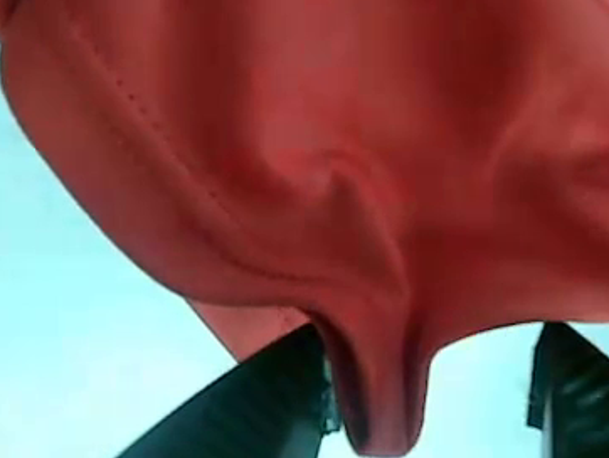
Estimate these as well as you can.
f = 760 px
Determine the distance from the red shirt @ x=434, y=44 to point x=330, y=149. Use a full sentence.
The red shirt @ x=434, y=44 and point x=330, y=149 sit about 25 mm from each other.
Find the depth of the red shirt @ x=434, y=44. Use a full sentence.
Along the camera's viewing axis, the red shirt @ x=434, y=44 is 128 mm out.
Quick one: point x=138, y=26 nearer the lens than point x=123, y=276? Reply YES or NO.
YES.
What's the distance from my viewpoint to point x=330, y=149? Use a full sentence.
In this image, the depth of point x=330, y=149 is roughly 132 mm.
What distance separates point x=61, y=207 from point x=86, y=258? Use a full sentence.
The distance from point x=61, y=207 to point x=86, y=258 is 10 mm.
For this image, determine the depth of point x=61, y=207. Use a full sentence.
The depth of point x=61, y=207 is 141 mm.
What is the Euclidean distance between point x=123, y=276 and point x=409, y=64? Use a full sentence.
The distance separating point x=123, y=276 and point x=409, y=64 is roughly 65 mm.
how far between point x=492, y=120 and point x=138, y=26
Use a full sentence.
From point x=492, y=120 to point x=138, y=26 it is 60 mm.
